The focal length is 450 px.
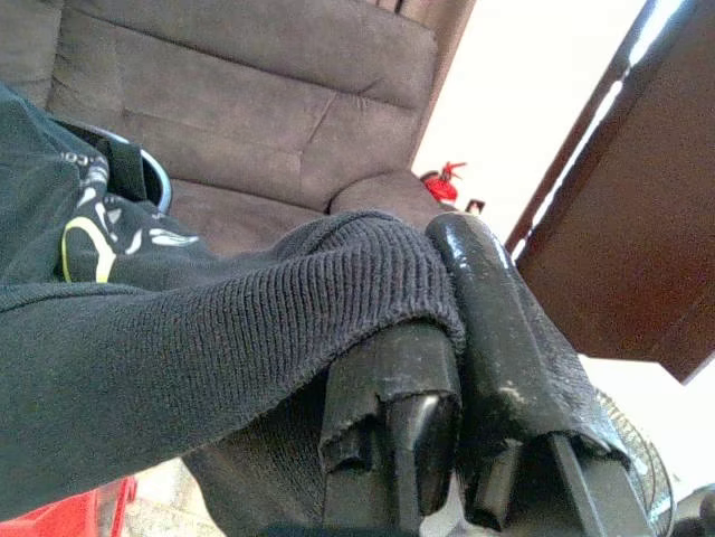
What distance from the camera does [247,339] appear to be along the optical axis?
6.9cm

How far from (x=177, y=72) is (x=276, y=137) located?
25.7 centimetres

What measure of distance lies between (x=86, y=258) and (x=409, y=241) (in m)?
0.176

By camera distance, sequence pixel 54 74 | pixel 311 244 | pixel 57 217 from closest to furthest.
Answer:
pixel 311 244, pixel 57 217, pixel 54 74

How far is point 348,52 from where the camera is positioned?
1098mm

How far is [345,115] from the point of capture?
113.6 cm

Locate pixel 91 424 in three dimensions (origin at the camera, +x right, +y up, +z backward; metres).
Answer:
(-0.050, -0.030, -0.085)

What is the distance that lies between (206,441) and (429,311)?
0.043 metres

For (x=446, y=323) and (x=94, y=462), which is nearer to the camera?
(x=446, y=323)

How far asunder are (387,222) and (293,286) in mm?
21

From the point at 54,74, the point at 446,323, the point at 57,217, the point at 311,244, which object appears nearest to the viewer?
the point at 446,323

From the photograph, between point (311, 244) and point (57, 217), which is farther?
point (57, 217)

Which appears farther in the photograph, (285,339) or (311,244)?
(311,244)

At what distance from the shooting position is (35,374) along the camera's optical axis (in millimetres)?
93

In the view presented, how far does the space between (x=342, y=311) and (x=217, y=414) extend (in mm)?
28

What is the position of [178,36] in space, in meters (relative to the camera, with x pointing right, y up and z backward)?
(-0.398, 0.509, -1.002)

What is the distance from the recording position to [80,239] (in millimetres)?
203

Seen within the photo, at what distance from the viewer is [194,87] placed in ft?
3.359

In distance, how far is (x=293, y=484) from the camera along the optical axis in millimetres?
83

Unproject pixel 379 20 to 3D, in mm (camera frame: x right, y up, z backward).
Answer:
(56, 599, -1105)

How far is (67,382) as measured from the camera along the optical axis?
0.088 m

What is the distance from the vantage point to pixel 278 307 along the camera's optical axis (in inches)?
2.68

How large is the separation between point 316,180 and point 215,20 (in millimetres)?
422
